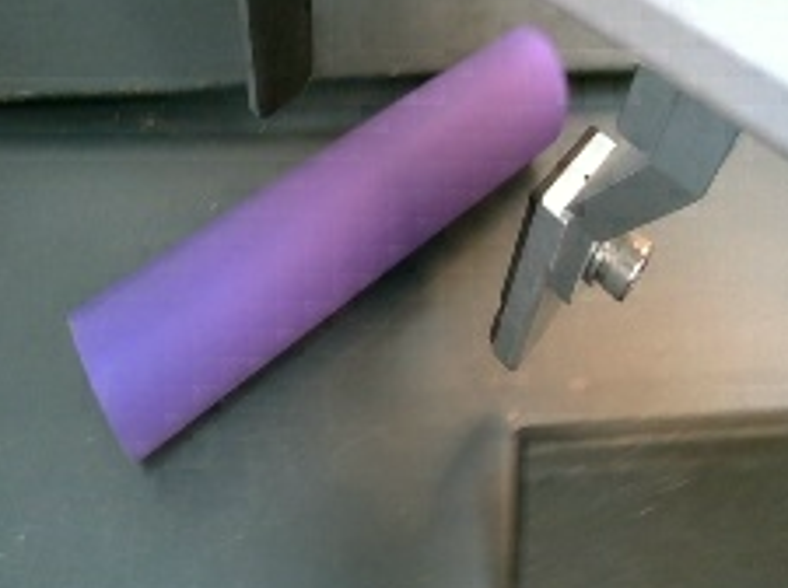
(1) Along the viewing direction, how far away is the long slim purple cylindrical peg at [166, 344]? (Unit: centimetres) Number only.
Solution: 12.6
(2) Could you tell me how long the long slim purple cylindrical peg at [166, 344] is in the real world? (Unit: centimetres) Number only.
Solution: 14.9
